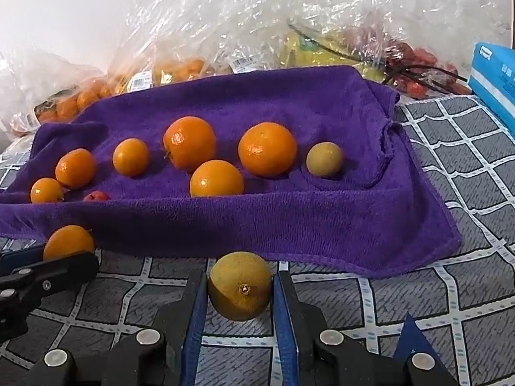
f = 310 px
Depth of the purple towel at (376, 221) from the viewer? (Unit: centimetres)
13.9 cm or so.
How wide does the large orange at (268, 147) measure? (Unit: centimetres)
Probably around 4.1 cm.
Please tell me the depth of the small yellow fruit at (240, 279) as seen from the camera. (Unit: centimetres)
The small yellow fruit at (240, 279) sits about 11.1 cm away.
